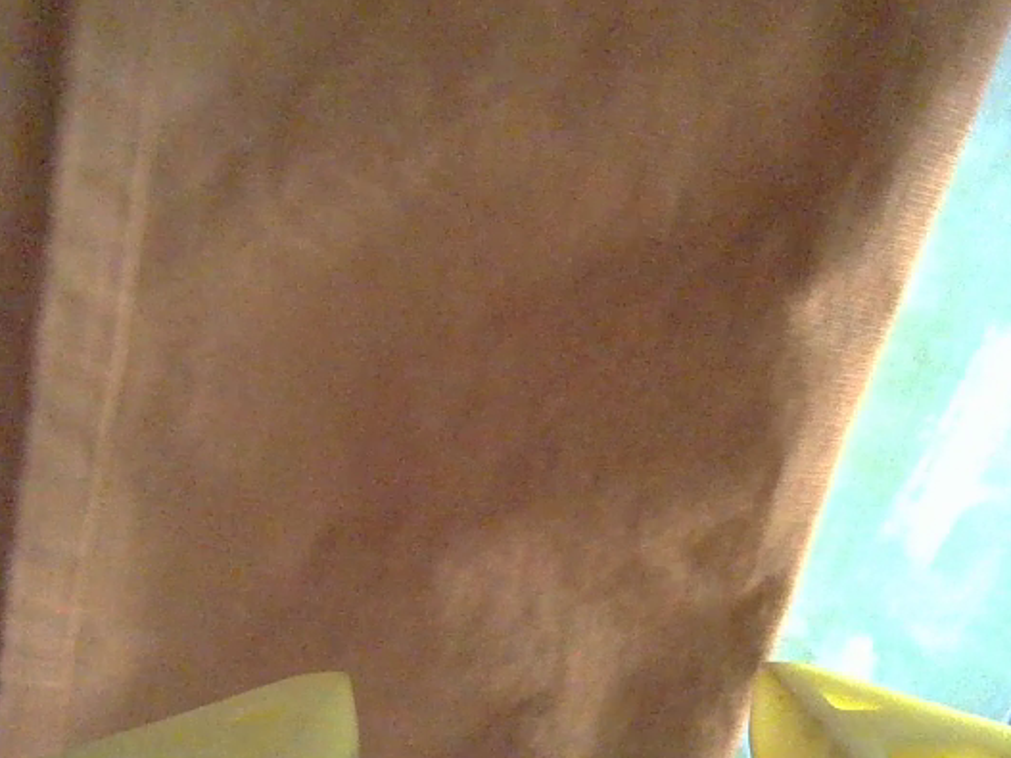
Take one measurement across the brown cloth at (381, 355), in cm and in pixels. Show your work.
Actual size ≈ 18.0 cm
Edges: (42, 295), (839, 437)
Size in pixels = √((839 - 42)² + (437 - 295)²) = 810 px
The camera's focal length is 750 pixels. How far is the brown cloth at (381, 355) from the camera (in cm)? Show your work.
Depth = focal length × actual size / size in pixels = 750 × 18.0 / 810 = 16.7 cm
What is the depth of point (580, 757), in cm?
16.8
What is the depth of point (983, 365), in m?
0.141
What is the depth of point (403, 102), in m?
0.148
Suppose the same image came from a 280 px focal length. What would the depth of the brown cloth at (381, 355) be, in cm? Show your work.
Depth = focal length × actual size / size in pixels = 280 × 18.0 / 810 = 6.2 cm
